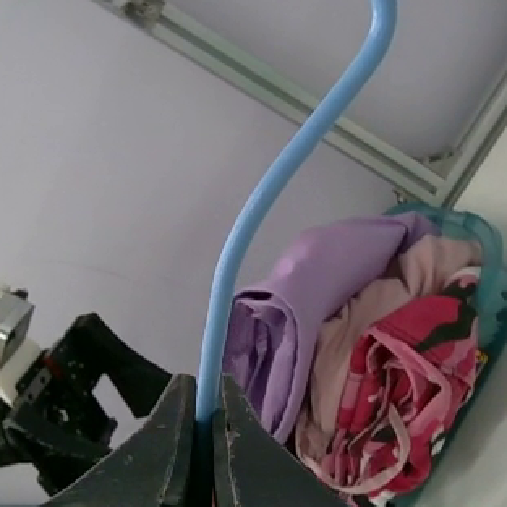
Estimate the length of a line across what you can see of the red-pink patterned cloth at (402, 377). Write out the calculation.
True size: about 9.9 cm
Edges: (354, 345), (456, 413)
Size in the image = sqrt((456 - 354)^2 + (413 - 345)^2) = 123 px
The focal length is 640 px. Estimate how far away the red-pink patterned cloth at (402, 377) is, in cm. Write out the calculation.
Distance from the camera = focal length * true size / size in the image = 640 * 9.9 / 123 = 51.5 cm
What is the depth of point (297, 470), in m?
0.09
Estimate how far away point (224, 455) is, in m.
0.10
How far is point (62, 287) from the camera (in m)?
0.81
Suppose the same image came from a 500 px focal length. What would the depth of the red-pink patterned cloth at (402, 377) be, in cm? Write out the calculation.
Distance from the camera = focal length * true size / size in the image = 500 * 9.9 / 123 = 40.2 cm
